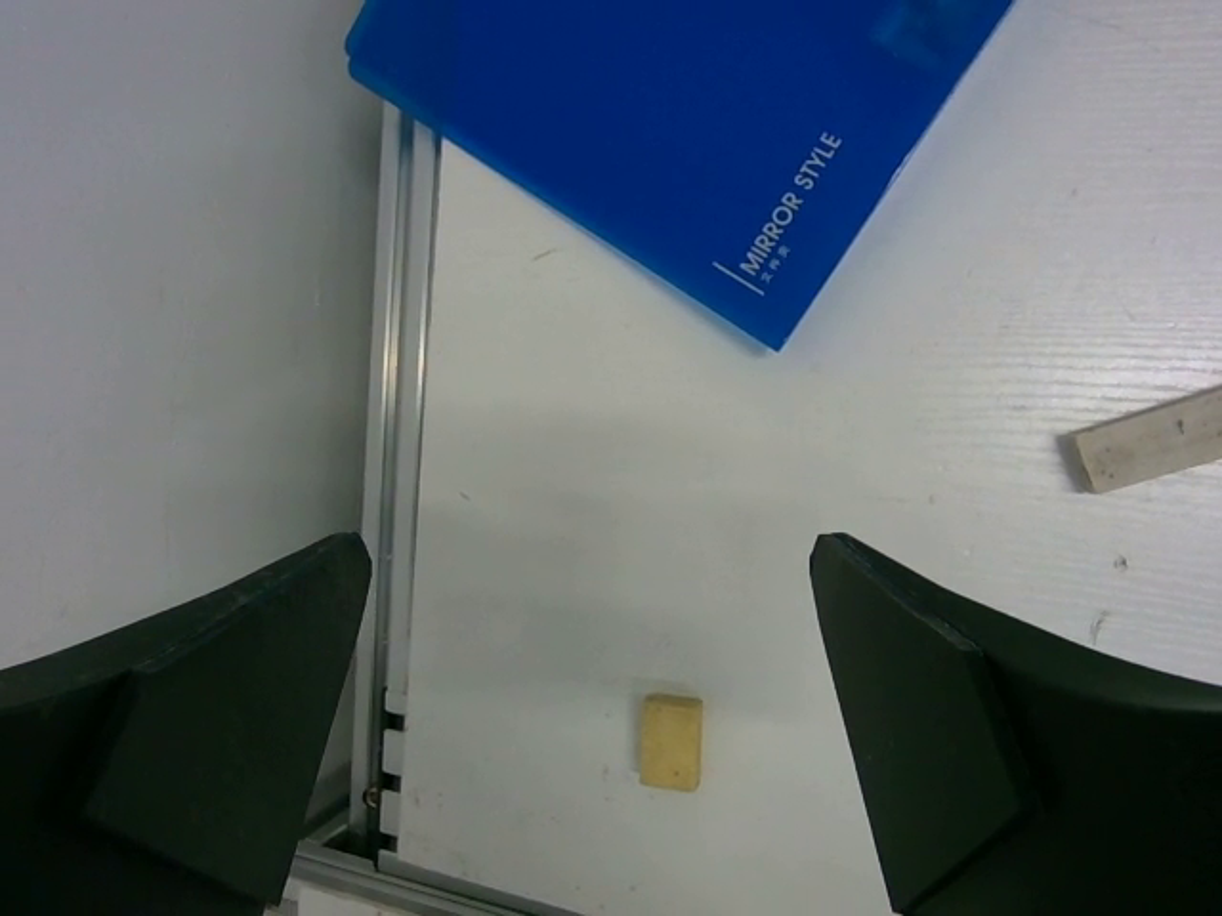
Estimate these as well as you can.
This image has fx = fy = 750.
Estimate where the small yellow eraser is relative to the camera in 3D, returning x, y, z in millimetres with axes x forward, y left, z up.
[277, -21, -94]
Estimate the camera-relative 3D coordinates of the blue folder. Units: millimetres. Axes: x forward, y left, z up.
[263, -38, 117]
